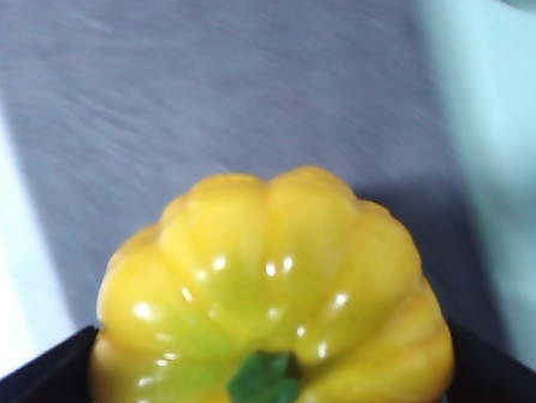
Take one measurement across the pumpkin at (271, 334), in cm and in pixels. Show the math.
True size ≈ 6.5 cm
Edges: (99, 334), (449, 334)
Size in pixels = 449 - 99 = 350 px
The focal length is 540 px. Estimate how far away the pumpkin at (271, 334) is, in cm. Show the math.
Depth = focal length · true size / size in pixels = 540 · 6.5 / 350 = 10.0 cm
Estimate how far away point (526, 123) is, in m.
0.145
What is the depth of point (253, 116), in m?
0.200
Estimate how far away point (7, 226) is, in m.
0.203
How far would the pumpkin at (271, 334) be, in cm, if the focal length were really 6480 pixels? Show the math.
Depth = focal length · true size / size in pixels = 6480 · 6.5 / 350 = 120.3 cm
